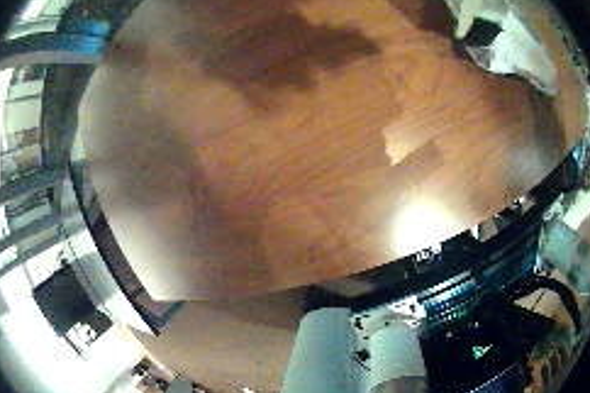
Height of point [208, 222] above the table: 0.0 cm.
